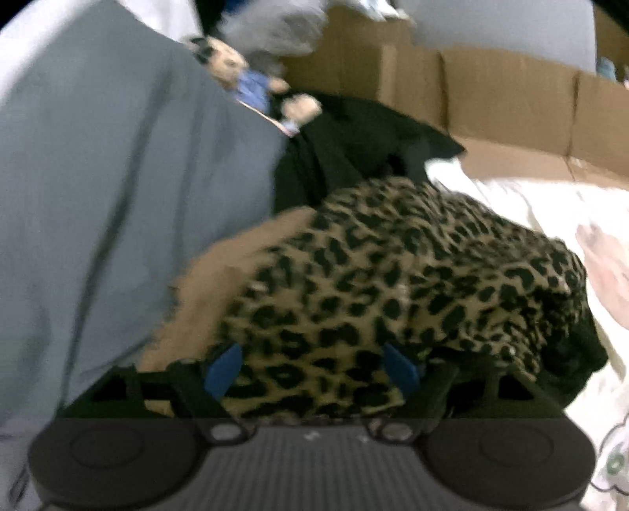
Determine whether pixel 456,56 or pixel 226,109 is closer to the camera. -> Pixel 226,109
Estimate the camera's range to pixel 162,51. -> 25.3 cm
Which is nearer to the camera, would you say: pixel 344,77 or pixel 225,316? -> Pixel 225,316
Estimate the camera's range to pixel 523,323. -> 20.3 cm
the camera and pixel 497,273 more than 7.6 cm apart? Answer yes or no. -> Yes
